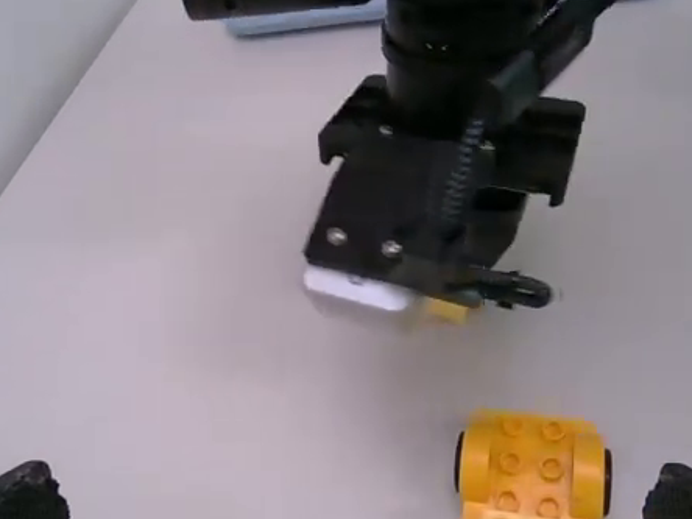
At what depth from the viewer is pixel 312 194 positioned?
0.40 m

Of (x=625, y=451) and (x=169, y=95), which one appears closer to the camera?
(x=625, y=451)

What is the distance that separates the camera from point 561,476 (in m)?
0.24

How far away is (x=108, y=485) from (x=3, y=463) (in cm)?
7.2

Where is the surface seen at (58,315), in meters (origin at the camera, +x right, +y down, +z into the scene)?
(-0.187, 0.037, 0.395)

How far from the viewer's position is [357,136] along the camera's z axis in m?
0.24

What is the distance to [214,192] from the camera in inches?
16.90

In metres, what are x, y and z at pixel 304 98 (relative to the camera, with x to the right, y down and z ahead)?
(-0.032, -0.123, 0.470)

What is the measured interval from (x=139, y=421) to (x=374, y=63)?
1.023 feet

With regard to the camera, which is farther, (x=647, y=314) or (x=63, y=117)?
(x=63, y=117)

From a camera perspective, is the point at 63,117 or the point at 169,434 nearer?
the point at 169,434

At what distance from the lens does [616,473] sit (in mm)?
254

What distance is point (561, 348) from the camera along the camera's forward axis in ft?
0.97

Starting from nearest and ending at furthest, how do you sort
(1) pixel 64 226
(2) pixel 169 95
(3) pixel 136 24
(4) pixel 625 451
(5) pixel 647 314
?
(4) pixel 625 451 < (5) pixel 647 314 < (1) pixel 64 226 < (2) pixel 169 95 < (3) pixel 136 24

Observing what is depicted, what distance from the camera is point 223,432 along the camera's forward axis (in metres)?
0.31

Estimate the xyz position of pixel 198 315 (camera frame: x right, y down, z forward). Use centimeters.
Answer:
(-8.8, 3.4, 36.5)

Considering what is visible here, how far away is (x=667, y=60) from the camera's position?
398mm

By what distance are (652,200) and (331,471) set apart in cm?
22.6

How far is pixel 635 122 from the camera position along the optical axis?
1.220ft

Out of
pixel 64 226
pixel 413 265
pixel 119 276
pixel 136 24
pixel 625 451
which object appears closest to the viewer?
pixel 413 265

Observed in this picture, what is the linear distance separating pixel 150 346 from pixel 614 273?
0.861ft

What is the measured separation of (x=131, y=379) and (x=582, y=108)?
0.898 ft
